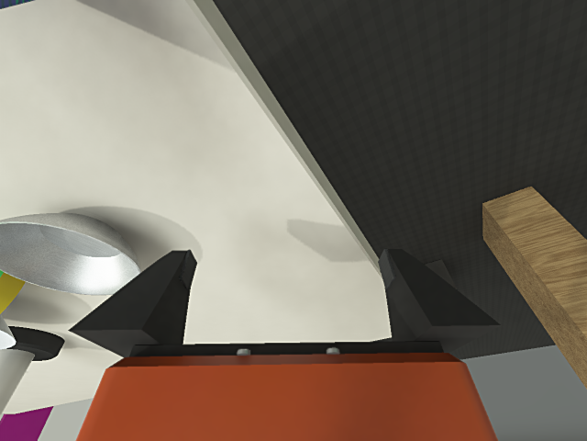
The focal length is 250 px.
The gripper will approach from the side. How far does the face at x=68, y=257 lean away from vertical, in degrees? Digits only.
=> 45
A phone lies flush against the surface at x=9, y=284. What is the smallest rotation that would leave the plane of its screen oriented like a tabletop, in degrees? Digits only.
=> 81
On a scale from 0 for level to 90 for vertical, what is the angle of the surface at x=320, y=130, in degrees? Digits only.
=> 0
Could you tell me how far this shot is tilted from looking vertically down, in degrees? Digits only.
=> 49
